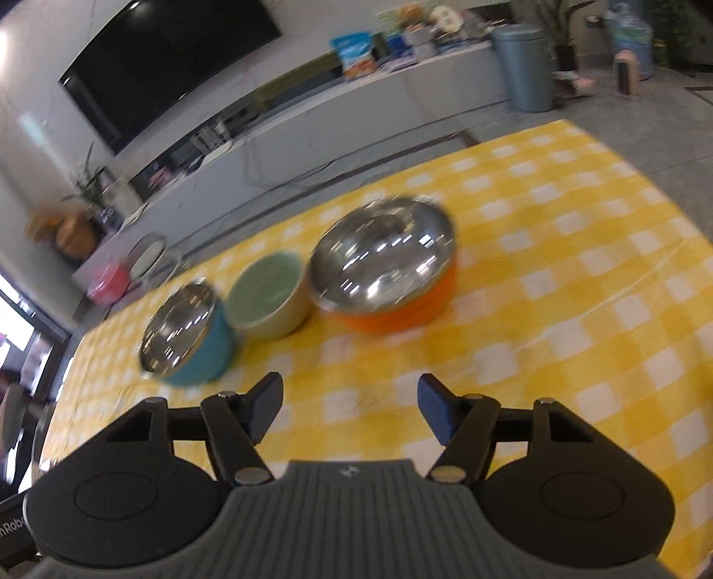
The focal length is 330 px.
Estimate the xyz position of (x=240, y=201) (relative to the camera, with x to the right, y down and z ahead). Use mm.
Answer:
(-587, -522, 1660)

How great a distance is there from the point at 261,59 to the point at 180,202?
0.884 meters

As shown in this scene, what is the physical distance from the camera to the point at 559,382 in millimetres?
197

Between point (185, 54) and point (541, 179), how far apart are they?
170.4cm

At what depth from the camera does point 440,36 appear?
1.176 m

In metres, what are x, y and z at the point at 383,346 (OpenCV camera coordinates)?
(0.028, 0.039, 0.284)

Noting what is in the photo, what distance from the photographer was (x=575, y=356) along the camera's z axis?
20.2 cm

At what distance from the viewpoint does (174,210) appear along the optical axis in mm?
1650

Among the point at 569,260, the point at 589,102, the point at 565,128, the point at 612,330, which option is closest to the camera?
the point at 612,330

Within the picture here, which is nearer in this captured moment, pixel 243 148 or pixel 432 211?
pixel 432 211

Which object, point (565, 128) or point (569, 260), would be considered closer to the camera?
point (569, 260)

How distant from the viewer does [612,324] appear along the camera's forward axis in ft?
0.653

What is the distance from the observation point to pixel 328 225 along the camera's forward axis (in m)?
0.439

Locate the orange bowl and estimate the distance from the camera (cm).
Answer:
(387, 267), 28.8 cm

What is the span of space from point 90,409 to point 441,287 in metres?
0.611

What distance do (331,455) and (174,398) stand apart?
0.233m

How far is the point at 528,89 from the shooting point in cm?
108.0

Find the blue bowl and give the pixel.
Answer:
(189,332)

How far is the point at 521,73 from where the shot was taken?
3.395 ft
